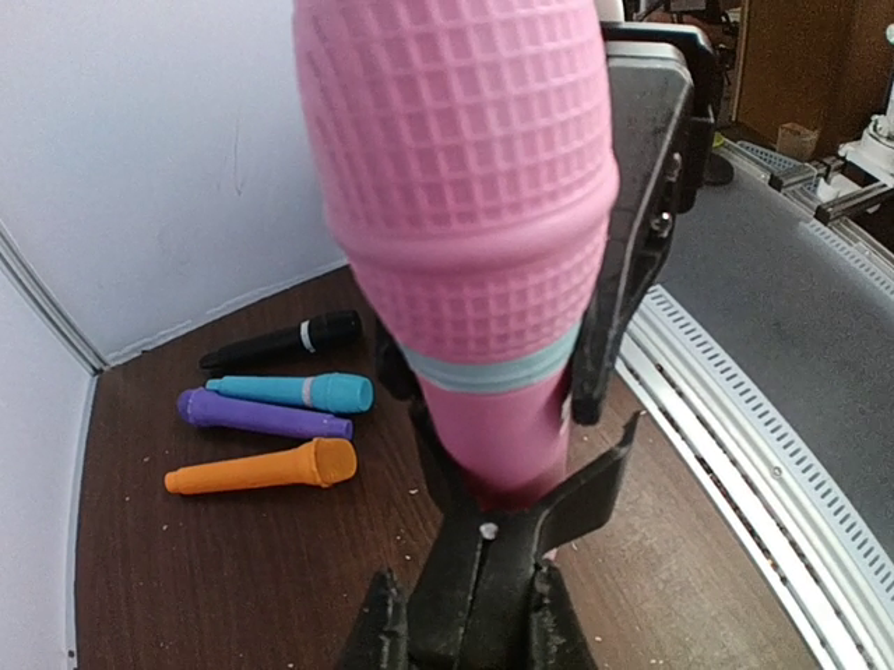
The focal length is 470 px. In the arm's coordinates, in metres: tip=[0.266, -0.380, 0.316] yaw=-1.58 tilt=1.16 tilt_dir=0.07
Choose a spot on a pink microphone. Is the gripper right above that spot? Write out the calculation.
Pink microphone: at (457, 115)
Going straight down, the gripper lands at: (529, 664)
Error right in the picture ~ 0.014 m (as if seen from straight overhead; perspective puts the point's pixel left of the landing spot)
Error up in the picture ~ 0.025 m
Picture right, in the arm's axes = (cos(yaw), sin(yaw)) = (cos(-1.58), sin(-1.58)) = (-0.009, -1.000)
Picture up, in the arm's axes = (-sin(yaw), cos(yaw)) = (1.000, -0.009)
Move = error right * picture right + error up * picture up = 0.014 * (-0.009, -1.000) + 0.025 * (1.000, -0.009) = (0.025, -0.014) m
Target = tip + move = (0.266, -0.380) + (0.025, -0.014) = (0.291, -0.394) m
Distance to move = sqrt(0.025**2 + (-0.014)**2) = 0.029 m
Lined up (within 0.02 m)? 0.029 >= 0.02, so no
